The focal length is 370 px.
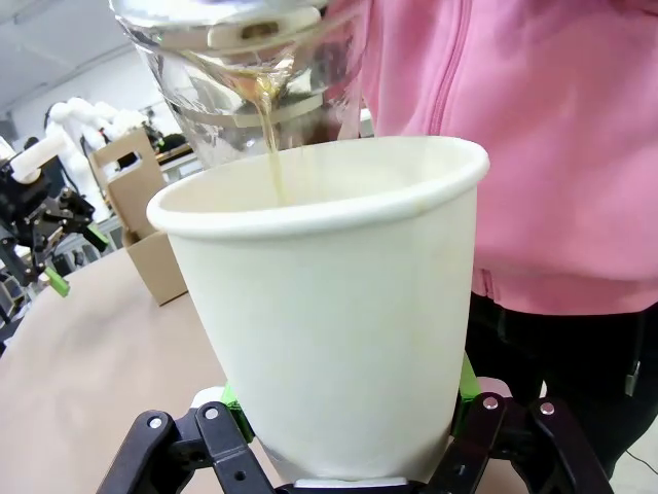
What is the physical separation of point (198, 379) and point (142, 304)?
0.227 m

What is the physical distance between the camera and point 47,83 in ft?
13.849

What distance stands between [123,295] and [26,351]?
0.691ft

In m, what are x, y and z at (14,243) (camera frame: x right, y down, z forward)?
(-0.374, -0.014, 0.333)

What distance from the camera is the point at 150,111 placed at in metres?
5.080

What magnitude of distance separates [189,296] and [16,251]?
23.9 centimetres

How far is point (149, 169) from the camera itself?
1.582ft

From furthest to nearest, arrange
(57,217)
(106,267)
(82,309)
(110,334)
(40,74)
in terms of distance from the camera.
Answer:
(40,74) > (106,267) > (82,309) > (110,334) > (57,217)

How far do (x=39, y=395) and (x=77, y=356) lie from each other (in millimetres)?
80

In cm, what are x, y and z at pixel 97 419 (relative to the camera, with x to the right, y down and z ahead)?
(-22.9, 16.2, 29.5)

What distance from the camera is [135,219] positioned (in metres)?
0.500

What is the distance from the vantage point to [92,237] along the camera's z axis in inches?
16.93

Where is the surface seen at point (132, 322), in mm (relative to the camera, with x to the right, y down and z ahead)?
(-264, 90, 450)

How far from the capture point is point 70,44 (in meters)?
3.286

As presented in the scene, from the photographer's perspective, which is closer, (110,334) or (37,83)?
(110,334)

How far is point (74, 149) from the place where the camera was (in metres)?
1.656

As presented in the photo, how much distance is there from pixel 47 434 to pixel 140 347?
157 millimetres

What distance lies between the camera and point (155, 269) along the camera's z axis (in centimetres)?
45.3

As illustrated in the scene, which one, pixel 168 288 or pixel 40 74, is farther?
pixel 40 74

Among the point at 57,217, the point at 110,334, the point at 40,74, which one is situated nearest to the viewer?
the point at 57,217

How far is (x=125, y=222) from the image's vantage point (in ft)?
1.611

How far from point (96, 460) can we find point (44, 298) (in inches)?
22.61

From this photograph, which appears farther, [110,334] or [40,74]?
[40,74]
